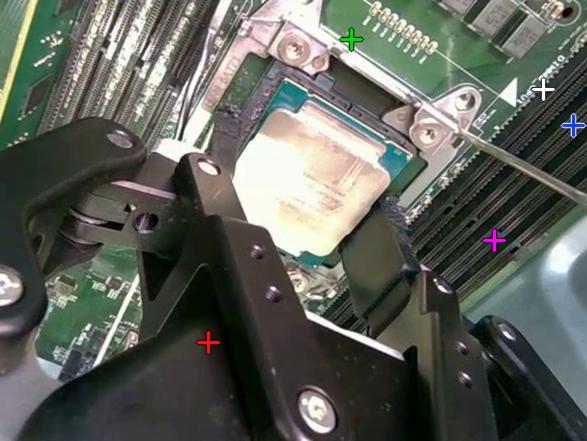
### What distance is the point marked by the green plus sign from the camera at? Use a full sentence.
Seen from the camera, the point marked by the green plus sign lies at a depth of 0.130m.

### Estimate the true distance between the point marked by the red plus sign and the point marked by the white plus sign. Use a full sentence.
Measured point to point, the point marked by the red plus sign and the point marked by the white plus sign are 0.123m apart.

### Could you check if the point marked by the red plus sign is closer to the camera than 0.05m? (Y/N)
N

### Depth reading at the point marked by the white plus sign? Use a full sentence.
Seen from the camera, the point marked by the white plus sign lies at a depth of 0.140m.

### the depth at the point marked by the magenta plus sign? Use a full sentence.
From the viewpoint of this photo, the point marked by the magenta plus sign is 0.169m away.

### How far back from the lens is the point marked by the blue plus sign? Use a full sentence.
The estimated depth of the point marked by the blue plus sign from the camera is 0.144m.

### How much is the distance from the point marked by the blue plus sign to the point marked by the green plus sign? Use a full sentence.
Measured point to point, the point marked by the blue plus sign and the point marked by the green plus sign are 0.071m apart.

